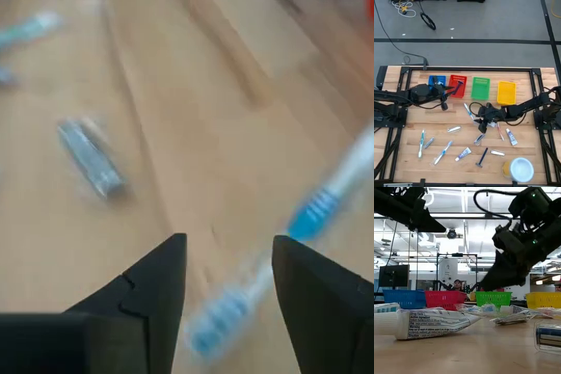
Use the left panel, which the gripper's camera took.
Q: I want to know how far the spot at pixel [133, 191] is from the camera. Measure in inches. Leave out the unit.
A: 8.0
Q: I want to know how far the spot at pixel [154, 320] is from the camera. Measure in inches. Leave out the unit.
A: 2.5
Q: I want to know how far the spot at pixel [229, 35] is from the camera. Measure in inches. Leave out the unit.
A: 10.3
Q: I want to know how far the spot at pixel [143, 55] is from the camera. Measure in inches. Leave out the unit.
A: 10.7
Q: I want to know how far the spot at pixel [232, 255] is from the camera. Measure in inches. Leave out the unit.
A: 6.6
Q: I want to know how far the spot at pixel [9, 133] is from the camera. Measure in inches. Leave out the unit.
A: 10.1
